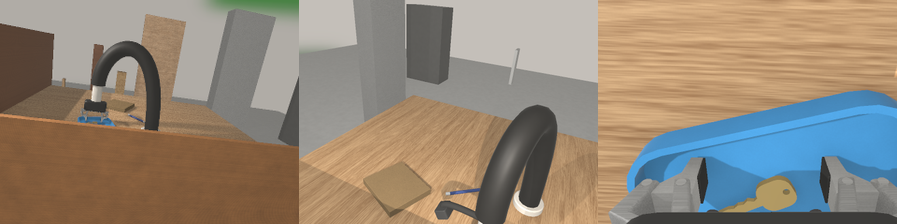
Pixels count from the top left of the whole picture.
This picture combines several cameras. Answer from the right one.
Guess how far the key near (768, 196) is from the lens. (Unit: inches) about 6.1 inches
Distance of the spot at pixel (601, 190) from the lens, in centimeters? about 16.9 centimeters
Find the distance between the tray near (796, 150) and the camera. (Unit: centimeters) about 14.4 centimeters
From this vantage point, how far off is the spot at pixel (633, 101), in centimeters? about 14.0 centimeters
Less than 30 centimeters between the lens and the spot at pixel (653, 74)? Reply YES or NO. YES
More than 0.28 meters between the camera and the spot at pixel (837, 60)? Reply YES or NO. NO
